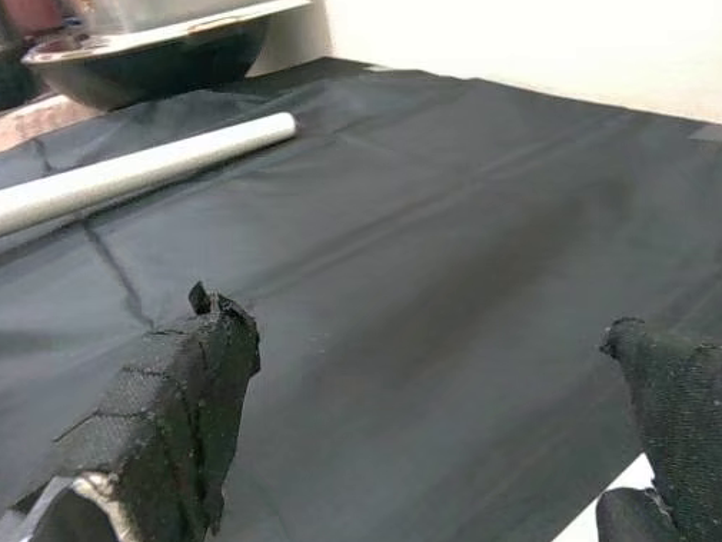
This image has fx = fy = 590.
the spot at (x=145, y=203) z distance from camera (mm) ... 523
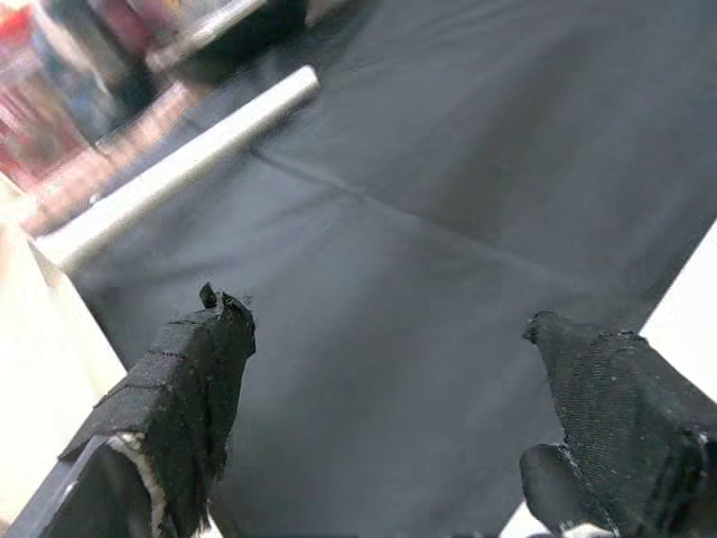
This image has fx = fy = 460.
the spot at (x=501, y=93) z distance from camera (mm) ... 396
